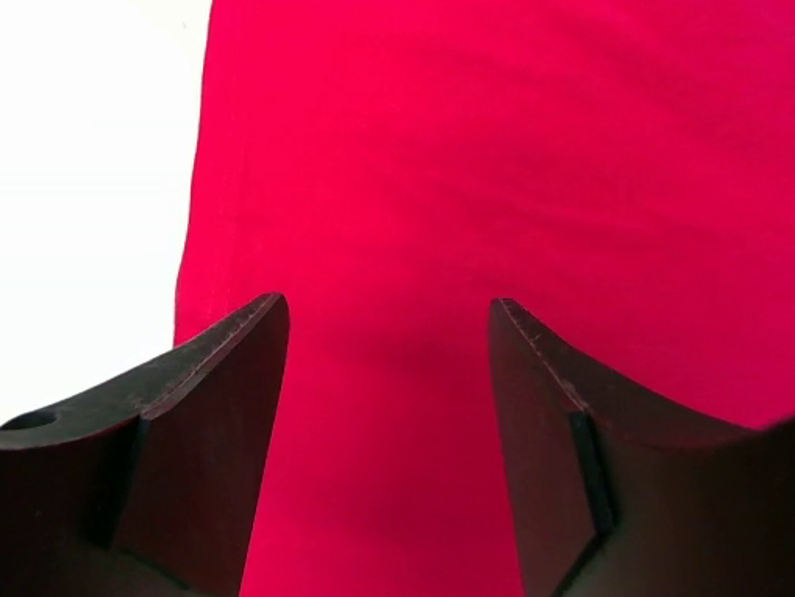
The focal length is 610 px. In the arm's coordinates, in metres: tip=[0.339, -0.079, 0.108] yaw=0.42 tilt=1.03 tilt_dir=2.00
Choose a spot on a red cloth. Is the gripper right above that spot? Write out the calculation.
Red cloth: pixel (600, 89)
Where the gripper would land: (397, 316)
Offset right in the image ~ 0.080 m
Offset up in the image ~ 0.089 m
Image right, in the arm's axes = (cos(yaw), sin(yaw)) = (cos(0.42), sin(0.42)) = (0.913, 0.408)
Image up, in the arm's axes = (-sin(yaw), cos(yaw)) = (-0.408, 0.913)
Move = offset right * image right + offset up * image up = 0.080 * (0.913, 0.408) + 0.089 * (-0.408, 0.913) = (0.037, 0.114) m
New position = tip + move = (0.339, -0.079) + (0.037, 0.114) = (0.376, 0.035) m
Length of the move = sqrt(0.037**2 + 0.114**2) = 0.120 m
Lined up (within 0.02 m)? 0.120 >= 0.02, so no
